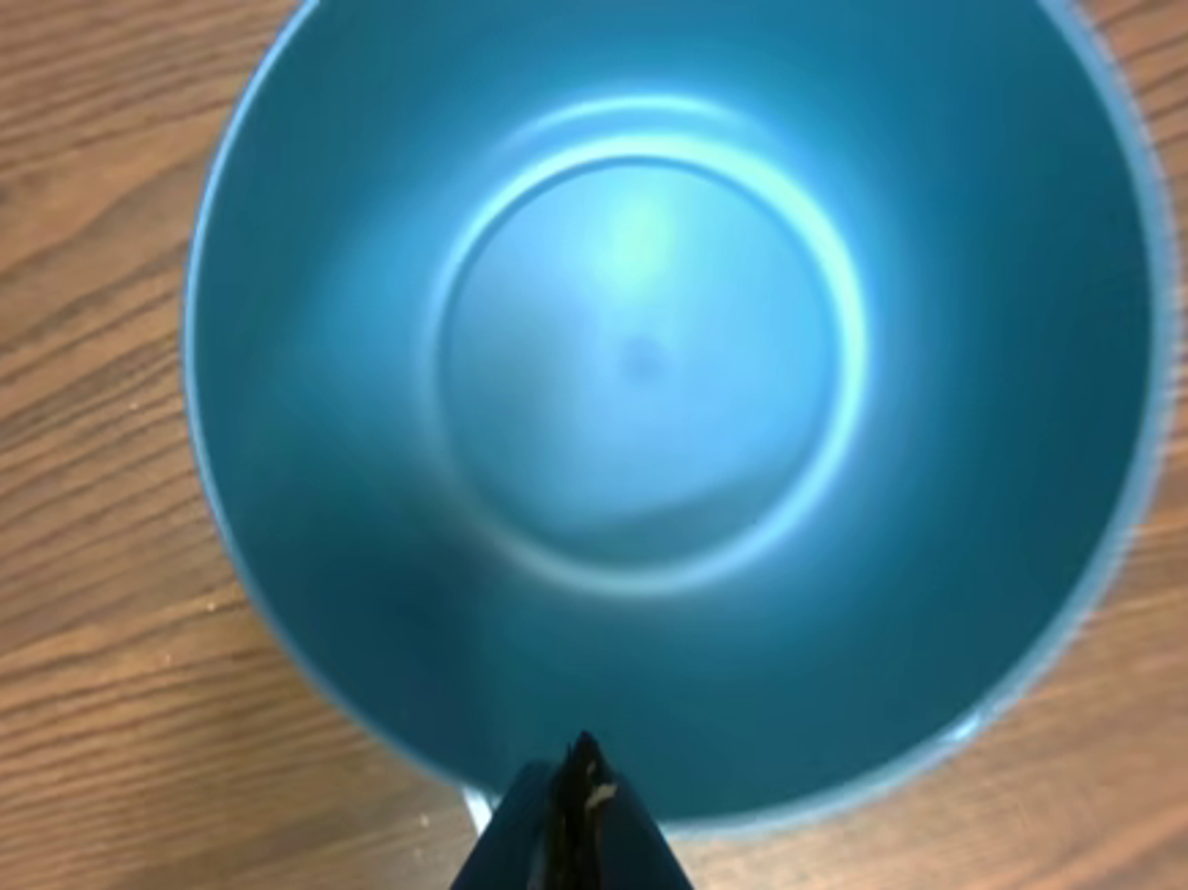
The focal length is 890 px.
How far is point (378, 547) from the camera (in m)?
0.196
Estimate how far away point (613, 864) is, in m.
0.070
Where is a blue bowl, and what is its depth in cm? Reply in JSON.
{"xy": [681, 339], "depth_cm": 22.7}
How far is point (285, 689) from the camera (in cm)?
25.3
